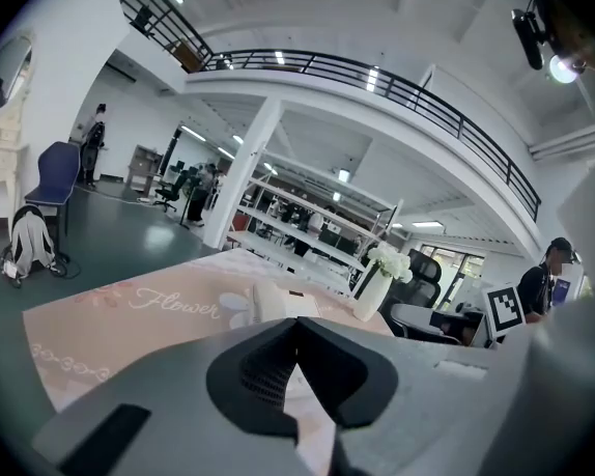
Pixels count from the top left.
### Estimate depth: the spot at 277,301. In metres, please. No need to be exact. Answer in a sentence.
The depth at the spot at 277,301 is 0.3 metres.

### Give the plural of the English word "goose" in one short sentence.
The plural of "goose" is "geese".

### Which of the two, point 302,170 or point 190,298, is further from the camera? Answer in a sentence.
Between point 302,170 and point 190,298, the one lying at greater depth is point 302,170.

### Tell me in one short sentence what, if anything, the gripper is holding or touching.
The gripper doesn't appear to be holding anything.

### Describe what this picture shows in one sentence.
A wide-angle view from a gripper over a table with a pink floral cloth and a vase of white flowers, in a large indoor workspace with people, chairs and a railed upper level.

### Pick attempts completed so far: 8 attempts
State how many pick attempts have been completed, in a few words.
8 attempts

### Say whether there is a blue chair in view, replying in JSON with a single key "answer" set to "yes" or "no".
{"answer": "yes"}

### Given point 265,247 and point 278,202, return the one farther from the camera. Answer in a sentence.
In this photo, of point 265,247 and point 278,202, the more distant one is point 278,202.

### Tell me: point 418,185 or point 315,99, which is nearer the camera? Answer in a sentence.
Of point 418,185 and point 315,99, the camera is closer to point 315,99.

